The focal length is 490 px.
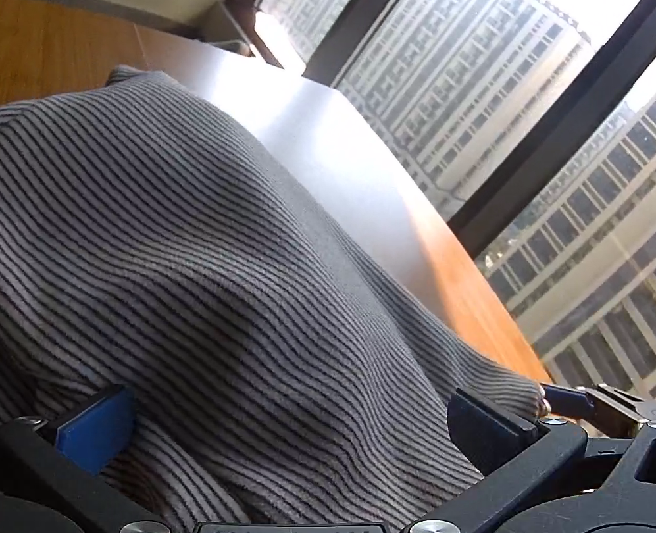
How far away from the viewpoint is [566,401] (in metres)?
0.27

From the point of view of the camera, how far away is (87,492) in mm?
66

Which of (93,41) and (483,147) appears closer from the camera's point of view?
(93,41)

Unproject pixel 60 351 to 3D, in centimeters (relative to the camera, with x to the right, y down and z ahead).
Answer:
(-7.4, 2.4, 12.1)

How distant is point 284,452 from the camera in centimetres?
13.3

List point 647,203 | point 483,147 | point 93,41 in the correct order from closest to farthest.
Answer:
1. point 93,41
2. point 647,203
3. point 483,147

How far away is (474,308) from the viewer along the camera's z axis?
37.6cm

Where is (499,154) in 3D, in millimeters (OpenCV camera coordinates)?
(382, -246, 1031)

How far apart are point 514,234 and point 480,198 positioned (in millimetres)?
109

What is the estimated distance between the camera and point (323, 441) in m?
0.14

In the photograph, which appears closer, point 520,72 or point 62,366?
point 62,366

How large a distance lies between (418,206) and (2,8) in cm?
40.6

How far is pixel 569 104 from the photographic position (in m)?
0.84

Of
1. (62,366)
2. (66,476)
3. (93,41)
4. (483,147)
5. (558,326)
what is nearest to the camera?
(66,476)

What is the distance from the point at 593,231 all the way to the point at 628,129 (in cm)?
21.6

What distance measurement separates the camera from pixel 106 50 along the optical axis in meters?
0.33

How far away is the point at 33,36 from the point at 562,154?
916mm

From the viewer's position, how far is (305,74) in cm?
143.2

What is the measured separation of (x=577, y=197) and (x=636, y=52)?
0.32 meters

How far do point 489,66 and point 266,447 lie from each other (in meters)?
1.14

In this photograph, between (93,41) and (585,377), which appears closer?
(93,41)

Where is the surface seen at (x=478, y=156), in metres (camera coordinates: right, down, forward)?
(0.347, -0.250, 1.076)

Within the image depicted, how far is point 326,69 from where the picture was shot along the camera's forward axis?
141.8 cm
